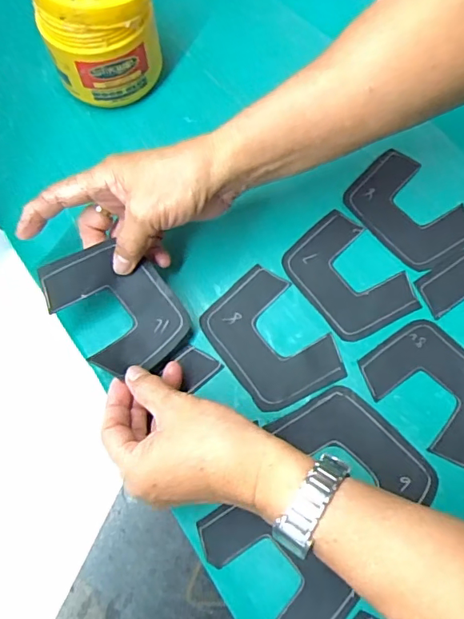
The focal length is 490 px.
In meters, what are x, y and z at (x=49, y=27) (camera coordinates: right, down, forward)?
(-0.143, -0.220, 0.385)

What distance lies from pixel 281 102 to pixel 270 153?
3.2 cm

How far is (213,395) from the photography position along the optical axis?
1.203 ft

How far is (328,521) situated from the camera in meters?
0.25

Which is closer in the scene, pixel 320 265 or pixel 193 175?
pixel 193 175

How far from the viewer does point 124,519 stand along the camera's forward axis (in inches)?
13.40

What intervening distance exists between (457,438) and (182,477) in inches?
8.03

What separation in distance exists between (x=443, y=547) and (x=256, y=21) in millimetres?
478

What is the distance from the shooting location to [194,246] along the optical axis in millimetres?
408

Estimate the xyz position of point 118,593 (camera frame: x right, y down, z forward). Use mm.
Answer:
(-75, 186, 324)

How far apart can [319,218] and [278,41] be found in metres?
0.19

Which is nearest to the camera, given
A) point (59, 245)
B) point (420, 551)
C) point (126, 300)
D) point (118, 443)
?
point (420, 551)

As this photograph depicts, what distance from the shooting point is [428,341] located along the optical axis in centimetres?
38.1

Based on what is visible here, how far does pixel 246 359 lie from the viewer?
0.38 m

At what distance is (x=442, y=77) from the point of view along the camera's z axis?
29.7 centimetres

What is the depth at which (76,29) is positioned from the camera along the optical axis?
1.246 feet

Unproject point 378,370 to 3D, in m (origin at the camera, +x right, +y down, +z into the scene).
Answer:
(0.111, 0.046, 0.373)

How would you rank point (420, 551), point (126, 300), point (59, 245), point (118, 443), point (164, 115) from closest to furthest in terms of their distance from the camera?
point (420, 551)
point (118, 443)
point (126, 300)
point (59, 245)
point (164, 115)

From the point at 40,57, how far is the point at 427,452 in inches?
19.14

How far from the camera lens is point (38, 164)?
0.43 metres

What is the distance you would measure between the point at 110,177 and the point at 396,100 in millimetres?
190

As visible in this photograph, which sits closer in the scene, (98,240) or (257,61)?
(98,240)

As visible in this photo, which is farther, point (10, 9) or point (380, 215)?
point (10, 9)
